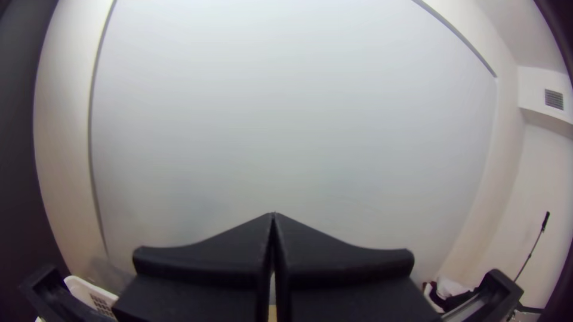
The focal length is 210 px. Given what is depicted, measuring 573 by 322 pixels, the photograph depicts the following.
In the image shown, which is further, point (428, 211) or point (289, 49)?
point (428, 211)

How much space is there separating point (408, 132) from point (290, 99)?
43.1 cm

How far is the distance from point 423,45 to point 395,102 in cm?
29.1

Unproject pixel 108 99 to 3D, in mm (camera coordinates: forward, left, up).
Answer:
(507, 549, 220)

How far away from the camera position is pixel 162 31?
0.465 m

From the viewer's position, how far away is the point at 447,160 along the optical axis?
63.9 cm

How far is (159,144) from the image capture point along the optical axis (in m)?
0.561

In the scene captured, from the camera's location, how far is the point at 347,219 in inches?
26.34

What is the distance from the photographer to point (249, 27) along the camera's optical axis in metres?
0.485

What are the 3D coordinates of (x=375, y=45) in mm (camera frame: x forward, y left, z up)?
(509, -328, 380)

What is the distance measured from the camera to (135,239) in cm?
64.7

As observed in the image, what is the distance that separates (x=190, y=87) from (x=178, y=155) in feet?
0.669

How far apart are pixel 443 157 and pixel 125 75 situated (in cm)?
121.4

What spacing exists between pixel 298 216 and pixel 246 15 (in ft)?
2.102

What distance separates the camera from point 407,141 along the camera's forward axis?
1.980 feet

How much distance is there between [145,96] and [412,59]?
0.887m

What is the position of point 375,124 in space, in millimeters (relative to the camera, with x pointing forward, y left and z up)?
(581, -327, 128)

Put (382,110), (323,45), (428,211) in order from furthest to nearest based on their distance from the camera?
1. (428,211)
2. (382,110)
3. (323,45)

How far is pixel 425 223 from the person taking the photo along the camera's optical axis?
719 mm

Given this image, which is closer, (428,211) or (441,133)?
(441,133)

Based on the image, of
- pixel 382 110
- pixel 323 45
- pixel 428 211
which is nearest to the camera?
pixel 323 45

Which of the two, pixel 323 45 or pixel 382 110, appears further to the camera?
pixel 382 110

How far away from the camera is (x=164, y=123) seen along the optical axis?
0.546 meters
